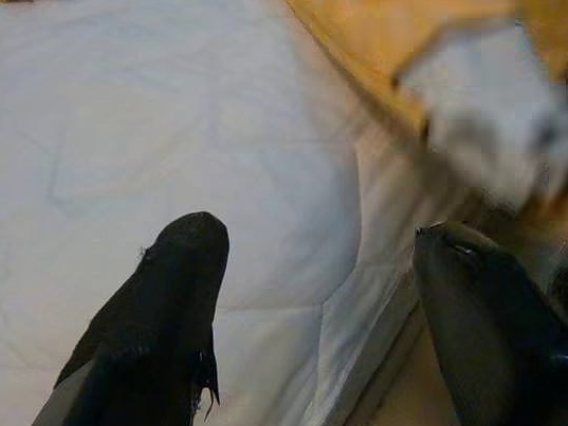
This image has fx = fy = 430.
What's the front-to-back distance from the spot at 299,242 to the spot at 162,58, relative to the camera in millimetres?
60 millimetres

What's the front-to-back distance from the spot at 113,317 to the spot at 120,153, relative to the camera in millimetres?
220 millimetres

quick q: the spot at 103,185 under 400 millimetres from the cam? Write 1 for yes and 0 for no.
1

